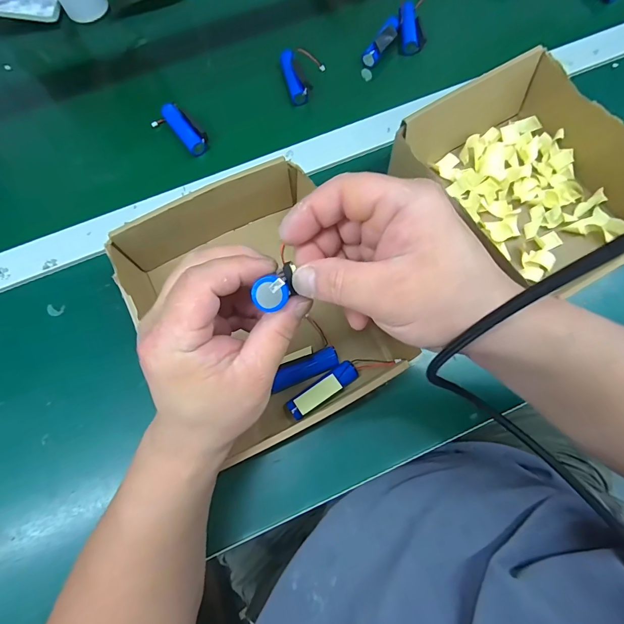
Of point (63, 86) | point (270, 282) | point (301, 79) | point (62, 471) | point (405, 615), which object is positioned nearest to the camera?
point (270, 282)

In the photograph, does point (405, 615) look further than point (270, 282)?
Yes

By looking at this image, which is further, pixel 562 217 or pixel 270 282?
pixel 562 217

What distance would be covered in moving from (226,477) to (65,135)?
0.77m

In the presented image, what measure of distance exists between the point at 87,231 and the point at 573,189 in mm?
492

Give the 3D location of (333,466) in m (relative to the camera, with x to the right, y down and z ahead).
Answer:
(0.020, 0.140, 0.337)

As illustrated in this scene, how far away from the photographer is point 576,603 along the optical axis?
196 mm

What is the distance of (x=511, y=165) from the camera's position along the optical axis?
1.261 ft

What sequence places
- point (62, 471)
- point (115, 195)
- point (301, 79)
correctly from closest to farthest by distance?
point (62, 471) < point (301, 79) < point (115, 195)

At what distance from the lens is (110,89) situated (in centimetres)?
73.9

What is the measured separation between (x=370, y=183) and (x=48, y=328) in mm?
334

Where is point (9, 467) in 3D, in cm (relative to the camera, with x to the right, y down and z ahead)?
(-25.1, 12.9, 30.8)

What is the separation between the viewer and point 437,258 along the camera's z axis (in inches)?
6.32

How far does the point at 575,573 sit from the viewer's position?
214 millimetres

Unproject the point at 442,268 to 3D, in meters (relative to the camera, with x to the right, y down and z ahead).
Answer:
(0.056, -0.019, 0.160)

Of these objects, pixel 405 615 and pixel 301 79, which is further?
pixel 301 79

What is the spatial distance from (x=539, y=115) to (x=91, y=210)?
84.1 cm

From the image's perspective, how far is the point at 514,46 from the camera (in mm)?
537

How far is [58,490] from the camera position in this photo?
308 millimetres

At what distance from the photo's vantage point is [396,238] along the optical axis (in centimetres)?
17.2

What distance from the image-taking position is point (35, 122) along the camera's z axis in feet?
2.25

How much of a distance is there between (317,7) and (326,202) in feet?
3.88

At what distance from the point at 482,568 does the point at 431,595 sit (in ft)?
0.12
